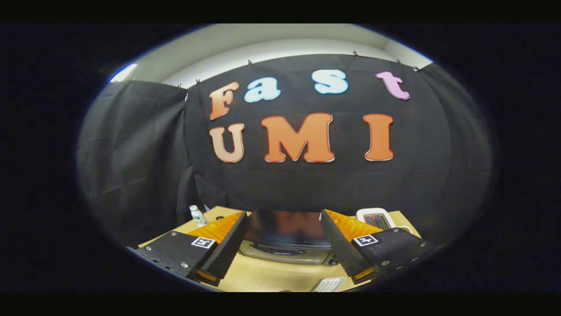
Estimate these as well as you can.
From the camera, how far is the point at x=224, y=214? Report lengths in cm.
Somewhere near 96.2 cm.

